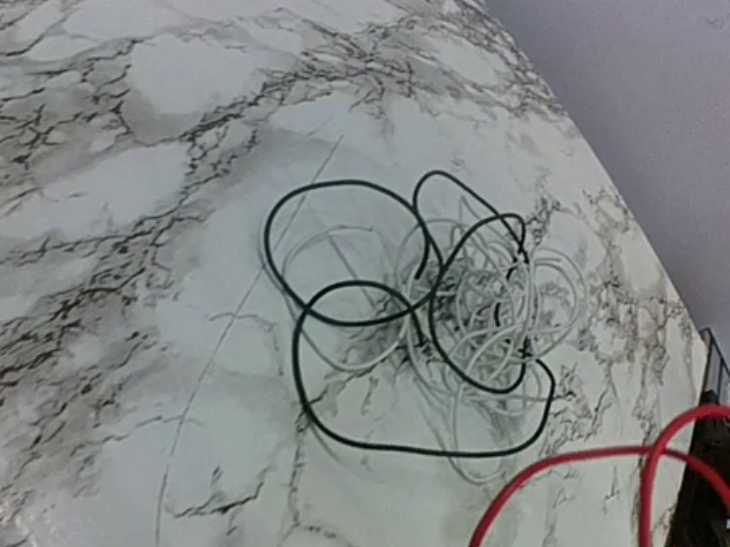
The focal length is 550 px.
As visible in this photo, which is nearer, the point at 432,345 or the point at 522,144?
the point at 432,345

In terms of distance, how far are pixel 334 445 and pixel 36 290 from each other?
103mm

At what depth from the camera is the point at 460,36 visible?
0.403 meters

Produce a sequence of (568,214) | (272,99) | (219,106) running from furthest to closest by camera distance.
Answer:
(568,214) > (272,99) > (219,106)

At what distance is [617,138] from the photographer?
516 mm

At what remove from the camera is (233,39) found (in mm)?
230

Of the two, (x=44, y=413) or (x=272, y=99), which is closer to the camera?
(x=44, y=413)

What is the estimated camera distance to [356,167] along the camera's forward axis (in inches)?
9.55

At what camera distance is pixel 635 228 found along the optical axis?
0.466 meters

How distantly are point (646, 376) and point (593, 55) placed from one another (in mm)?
342

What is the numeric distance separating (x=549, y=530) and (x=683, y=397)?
23.8cm

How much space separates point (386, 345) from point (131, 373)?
9.7 centimetres

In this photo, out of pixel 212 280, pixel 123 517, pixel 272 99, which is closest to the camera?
pixel 123 517

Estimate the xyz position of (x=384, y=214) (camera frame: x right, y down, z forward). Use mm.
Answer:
(8, -26, 239)

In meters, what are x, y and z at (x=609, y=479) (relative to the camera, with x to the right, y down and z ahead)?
(0.130, 0.110, 0.258)

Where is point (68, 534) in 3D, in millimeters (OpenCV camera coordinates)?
(-74, 61, 109)

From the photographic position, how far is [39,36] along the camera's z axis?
0.166 meters

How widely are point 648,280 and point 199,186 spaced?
38.8 centimetres

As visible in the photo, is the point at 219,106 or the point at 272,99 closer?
the point at 219,106

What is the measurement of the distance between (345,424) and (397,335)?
4.7 cm

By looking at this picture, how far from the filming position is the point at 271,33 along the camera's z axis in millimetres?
251

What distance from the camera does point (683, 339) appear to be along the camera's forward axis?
0.431 metres

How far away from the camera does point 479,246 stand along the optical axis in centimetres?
27.6
